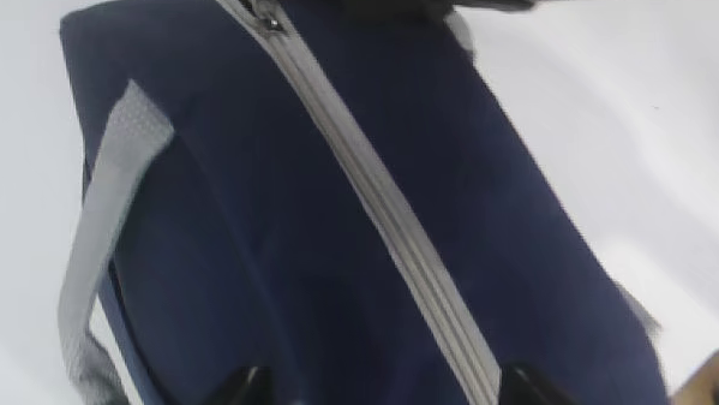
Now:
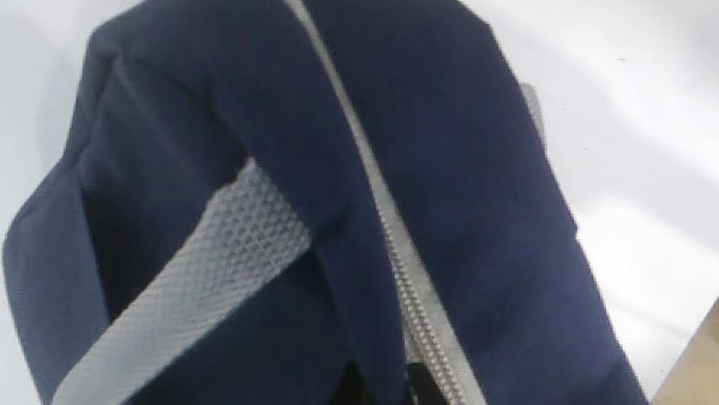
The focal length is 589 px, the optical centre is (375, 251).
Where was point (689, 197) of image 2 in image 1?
[707, 255]
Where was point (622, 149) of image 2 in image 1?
[650, 195]
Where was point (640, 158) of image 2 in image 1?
[666, 207]
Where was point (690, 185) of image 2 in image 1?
[710, 244]
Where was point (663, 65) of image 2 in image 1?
[705, 123]
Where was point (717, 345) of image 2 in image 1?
out of view
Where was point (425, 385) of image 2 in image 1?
on the gripper
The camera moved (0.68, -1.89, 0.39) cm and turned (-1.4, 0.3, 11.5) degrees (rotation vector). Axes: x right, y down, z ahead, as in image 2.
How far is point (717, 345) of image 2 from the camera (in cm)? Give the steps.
Match in image 1: out of view, so can't triangulate
Depth by eye: about 130.7 cm
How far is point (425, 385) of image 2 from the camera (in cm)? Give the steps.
Match in image 1: it moves with the camera, so can't triangulate
Depth by eye: about 10.5 cm
